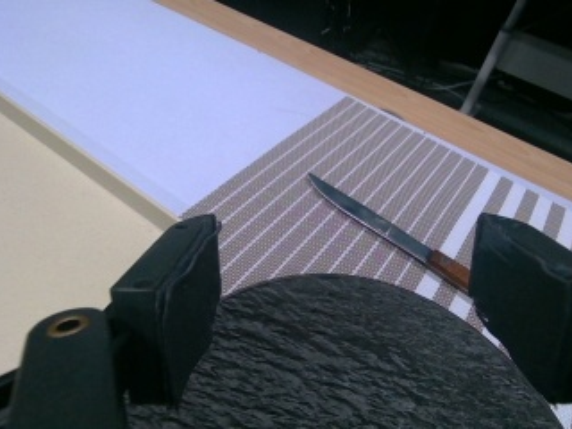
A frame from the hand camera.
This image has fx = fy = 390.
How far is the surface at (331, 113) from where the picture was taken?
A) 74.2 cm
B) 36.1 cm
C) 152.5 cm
B) 36.1 cm
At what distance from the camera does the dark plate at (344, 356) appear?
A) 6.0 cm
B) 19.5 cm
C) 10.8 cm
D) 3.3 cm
B) 19.5 cm
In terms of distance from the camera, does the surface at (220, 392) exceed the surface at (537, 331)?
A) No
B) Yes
B) Yes
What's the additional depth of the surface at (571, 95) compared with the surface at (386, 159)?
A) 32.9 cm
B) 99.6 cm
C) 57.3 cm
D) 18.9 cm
B) 99.6 cm
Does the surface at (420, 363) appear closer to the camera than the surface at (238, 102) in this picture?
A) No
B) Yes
B) Yes
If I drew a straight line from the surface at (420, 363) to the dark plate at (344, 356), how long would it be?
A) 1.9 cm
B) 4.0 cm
B) 4.0 cm
